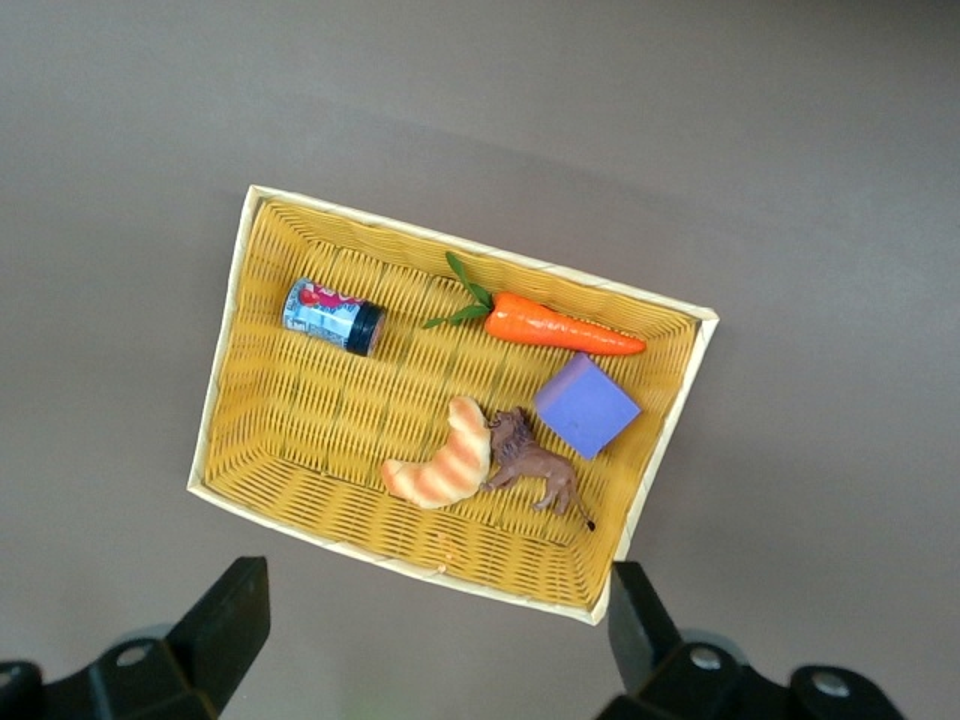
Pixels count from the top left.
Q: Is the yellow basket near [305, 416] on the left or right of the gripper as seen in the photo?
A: left
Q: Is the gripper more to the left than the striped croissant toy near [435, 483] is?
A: no
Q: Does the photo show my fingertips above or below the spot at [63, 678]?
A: above
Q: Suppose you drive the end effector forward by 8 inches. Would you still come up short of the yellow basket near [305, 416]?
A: yes
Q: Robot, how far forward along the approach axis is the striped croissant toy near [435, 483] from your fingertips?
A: about 351 millimetres
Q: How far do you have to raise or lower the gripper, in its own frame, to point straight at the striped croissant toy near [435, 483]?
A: 90 millimetres down
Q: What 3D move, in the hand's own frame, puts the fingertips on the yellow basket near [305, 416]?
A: 157 millimetres left; 37 millimetres down; 392 millimetres forward
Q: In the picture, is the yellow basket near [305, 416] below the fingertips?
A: no
